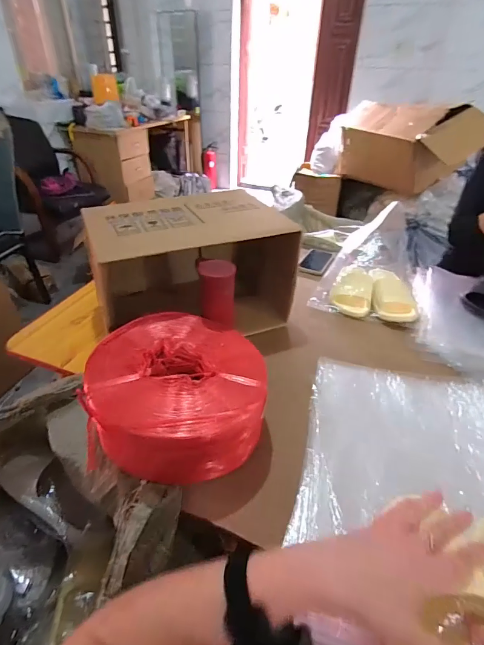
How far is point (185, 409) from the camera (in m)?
0.545
